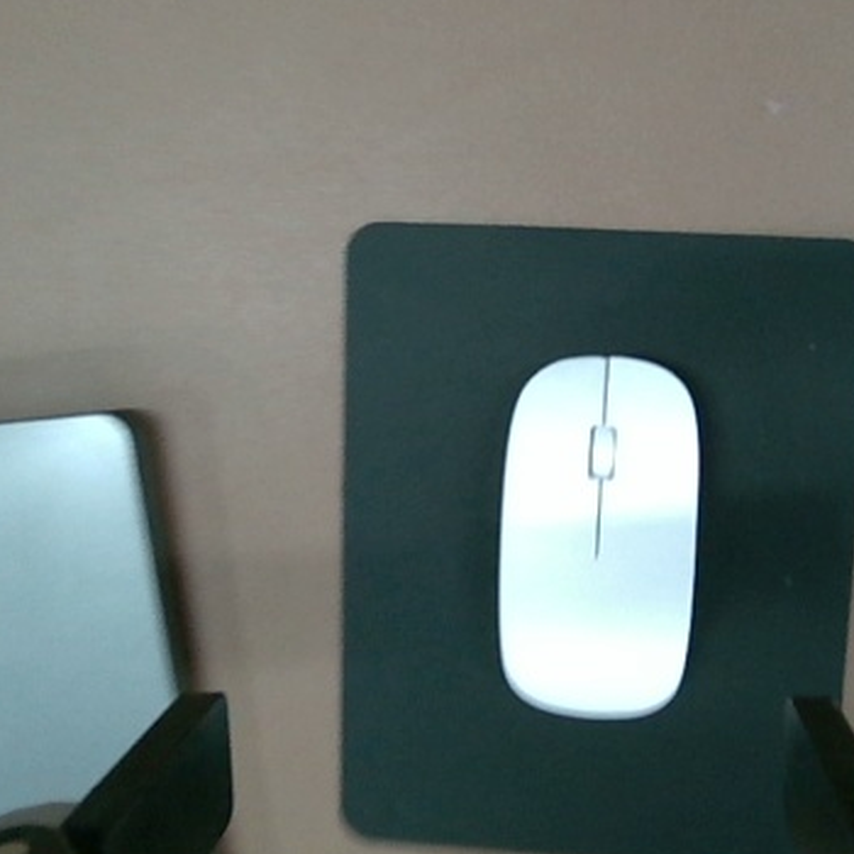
How far forward, along the gripper's axis, is the mouse from the tips of the jaws? Measure in millimetres. Roughly is fine. -> 123
To get the tool pointing straight at the mouse, which way do I go and by how much? Measure in millimetres. Roughly is fine. Positive means left and up. -> [-20, +15]
